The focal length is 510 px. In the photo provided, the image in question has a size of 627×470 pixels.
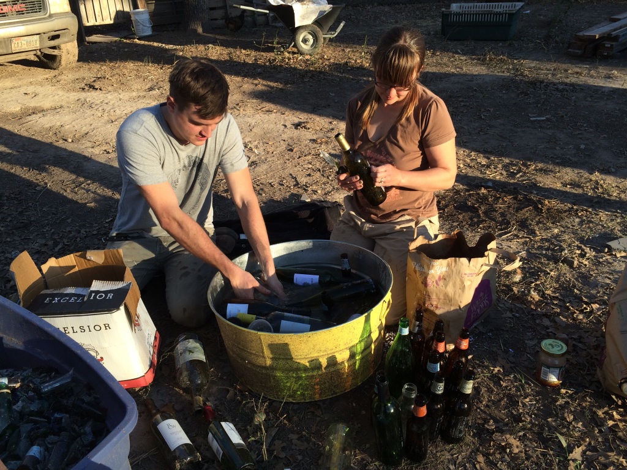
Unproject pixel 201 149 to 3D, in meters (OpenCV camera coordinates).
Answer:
(-0.76, -0.58, 3.45)

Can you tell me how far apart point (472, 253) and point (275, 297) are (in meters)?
1.33

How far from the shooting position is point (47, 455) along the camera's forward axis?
2.26 meters

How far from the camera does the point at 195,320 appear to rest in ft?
11.7

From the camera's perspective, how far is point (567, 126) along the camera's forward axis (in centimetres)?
652

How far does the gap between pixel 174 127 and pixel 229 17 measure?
394 inches

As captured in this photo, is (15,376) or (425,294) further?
(425,294)

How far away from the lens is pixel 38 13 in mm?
8016

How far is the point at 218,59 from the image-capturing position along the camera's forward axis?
9609 millimetres

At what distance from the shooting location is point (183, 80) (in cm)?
282

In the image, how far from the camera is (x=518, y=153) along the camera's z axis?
592cm

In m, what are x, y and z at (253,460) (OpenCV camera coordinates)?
(-0.31, 1.15, 2.61)

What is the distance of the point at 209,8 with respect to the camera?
12.3 m

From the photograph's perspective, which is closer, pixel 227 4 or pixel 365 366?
pixel 365 366

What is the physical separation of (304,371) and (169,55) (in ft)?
28.6

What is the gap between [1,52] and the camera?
25.3 ft

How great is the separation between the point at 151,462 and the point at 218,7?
11842 millimetres

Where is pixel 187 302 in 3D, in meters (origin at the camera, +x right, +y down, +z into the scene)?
(-0.87, 0.46, 3.52)

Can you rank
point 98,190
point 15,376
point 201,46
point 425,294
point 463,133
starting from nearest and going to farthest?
point 15,376 → point 425,294 → point 98,190 → point 463,133 → point 201,46

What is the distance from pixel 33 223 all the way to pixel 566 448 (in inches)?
187

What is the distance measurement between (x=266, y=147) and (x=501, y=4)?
7044 mm

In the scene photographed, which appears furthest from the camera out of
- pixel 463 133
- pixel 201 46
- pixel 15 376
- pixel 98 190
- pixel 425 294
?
pixel 201 46
